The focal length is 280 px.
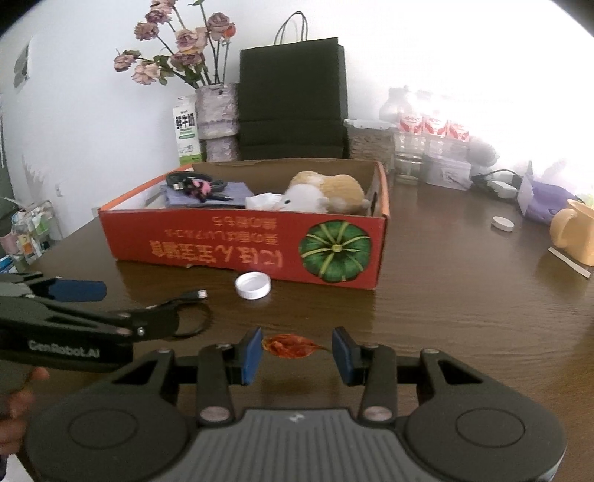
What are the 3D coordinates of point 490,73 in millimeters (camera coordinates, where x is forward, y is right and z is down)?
(441, 495, -497)

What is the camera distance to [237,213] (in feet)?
0.746

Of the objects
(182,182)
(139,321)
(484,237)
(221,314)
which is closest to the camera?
(139,321)

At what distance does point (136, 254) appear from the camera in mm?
295

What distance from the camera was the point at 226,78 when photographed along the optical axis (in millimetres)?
651

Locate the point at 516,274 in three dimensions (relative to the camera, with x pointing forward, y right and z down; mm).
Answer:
(252, 259, 8)

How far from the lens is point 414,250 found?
0.305 m

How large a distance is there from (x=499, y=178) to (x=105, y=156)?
144.2 cm

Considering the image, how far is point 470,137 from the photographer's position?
20.95 inches

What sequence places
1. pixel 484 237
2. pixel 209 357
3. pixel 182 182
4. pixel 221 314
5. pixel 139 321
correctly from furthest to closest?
pixel 484 237
pixel 182 182
pixel 221 314
pixel 139 321
pixel 209 357

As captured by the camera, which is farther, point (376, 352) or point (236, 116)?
point (236, 116)

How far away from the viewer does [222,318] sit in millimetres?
222

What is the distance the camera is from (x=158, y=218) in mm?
252

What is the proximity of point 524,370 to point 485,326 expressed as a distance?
0.056m

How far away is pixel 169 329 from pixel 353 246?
0.151 meters

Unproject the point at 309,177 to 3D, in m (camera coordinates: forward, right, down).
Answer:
(0.356, 0.015, -0.120)

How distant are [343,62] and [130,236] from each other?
60.4 centimetres

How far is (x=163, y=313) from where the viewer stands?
0.148 meters

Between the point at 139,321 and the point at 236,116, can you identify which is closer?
the point at 139,321

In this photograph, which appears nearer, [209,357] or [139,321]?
[209,357]

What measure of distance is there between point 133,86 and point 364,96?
2.713 ft

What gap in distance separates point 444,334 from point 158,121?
102.2 centimetres

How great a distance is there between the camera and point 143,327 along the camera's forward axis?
5.04 inches
